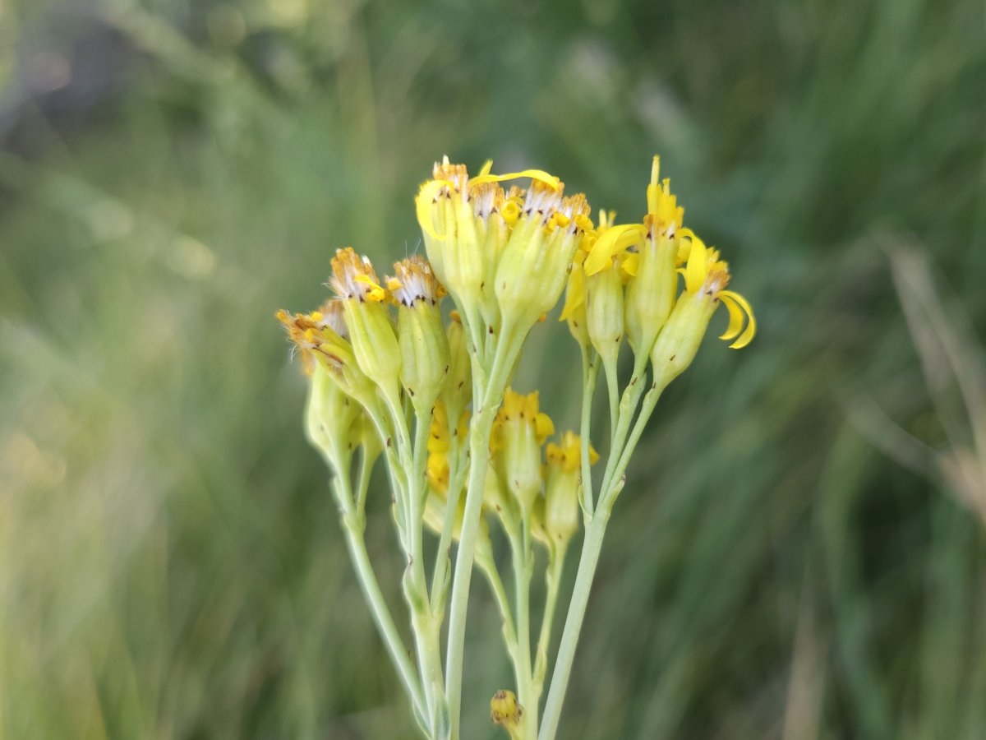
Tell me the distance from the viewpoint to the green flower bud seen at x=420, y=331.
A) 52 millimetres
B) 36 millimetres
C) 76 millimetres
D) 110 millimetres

C) 76 millimetres

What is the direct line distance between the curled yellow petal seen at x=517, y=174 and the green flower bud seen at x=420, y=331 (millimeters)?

14 millimetres

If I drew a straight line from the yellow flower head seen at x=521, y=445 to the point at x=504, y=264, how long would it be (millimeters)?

16 millimetres

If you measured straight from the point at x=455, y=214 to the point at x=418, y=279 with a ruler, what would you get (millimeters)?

6 millimetres

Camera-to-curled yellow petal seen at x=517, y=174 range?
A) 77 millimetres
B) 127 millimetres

A) 77 millimetres

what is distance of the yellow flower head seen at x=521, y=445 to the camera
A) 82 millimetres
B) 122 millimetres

A) 82 millimetres

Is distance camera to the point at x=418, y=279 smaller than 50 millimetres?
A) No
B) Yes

A) No

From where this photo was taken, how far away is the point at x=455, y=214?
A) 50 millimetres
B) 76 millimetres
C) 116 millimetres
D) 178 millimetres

B) 76 millimetres

